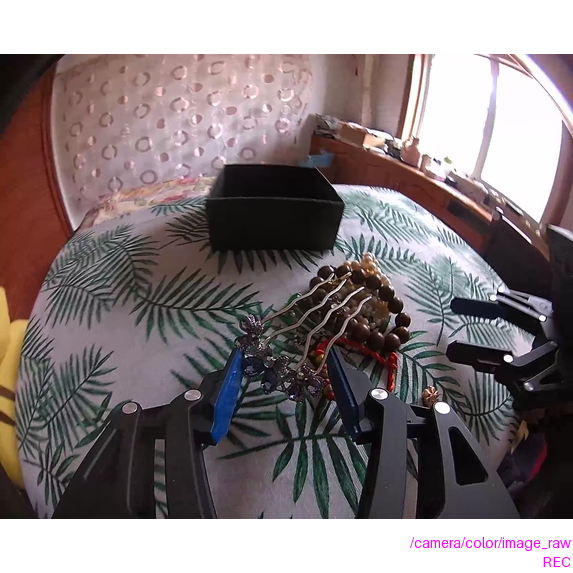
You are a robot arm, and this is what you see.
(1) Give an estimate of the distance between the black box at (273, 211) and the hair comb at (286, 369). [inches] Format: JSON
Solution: {"answer_in": 5.4}
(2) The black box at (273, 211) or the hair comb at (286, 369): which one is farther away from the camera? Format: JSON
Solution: {"answer": "black box"}
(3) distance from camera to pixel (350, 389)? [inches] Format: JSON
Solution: {"answer_in": 3.2}
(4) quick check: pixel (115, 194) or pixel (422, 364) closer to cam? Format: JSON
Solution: {"answer": "pixel (422, 364)"}
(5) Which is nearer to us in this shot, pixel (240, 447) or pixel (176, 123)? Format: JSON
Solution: {"answer": "pixel (240, 447)"}
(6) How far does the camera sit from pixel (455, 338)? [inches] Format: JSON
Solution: {"answer_in": 6.4}
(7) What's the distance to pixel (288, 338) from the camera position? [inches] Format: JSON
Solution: {"answer_in": 6.0}
